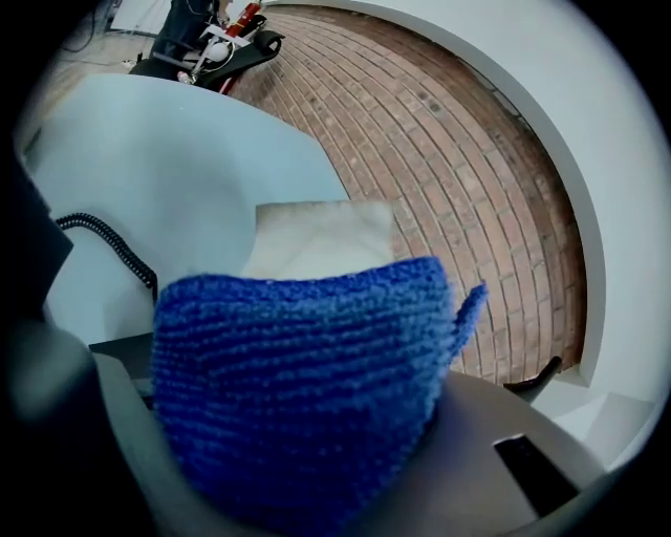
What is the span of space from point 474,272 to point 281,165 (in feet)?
2.008

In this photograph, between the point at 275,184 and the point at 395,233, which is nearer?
the point at 275,184

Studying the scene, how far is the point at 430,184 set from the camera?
16.37 inches

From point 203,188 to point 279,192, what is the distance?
0.484 ft

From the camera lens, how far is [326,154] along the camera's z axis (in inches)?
22.96

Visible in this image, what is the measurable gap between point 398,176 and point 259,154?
418 millimetres

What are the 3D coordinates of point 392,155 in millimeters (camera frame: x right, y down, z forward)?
(192, -376, 455)

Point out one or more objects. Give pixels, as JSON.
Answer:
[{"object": "cord", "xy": [114, 241]}, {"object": "cloth", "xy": [305, 388]}]

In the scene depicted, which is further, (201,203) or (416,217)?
(416,217)

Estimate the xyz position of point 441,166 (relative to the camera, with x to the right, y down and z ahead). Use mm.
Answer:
(325, -308, 384)

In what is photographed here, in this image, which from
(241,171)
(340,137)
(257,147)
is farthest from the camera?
(340,137)

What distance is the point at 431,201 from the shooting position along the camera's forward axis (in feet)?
1.398

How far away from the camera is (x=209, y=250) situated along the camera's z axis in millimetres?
162

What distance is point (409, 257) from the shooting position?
493 mm

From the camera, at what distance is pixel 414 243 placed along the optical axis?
47.8cm

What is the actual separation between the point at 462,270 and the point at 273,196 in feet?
1.792

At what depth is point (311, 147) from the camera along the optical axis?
505mm

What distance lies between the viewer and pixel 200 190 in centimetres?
17.0
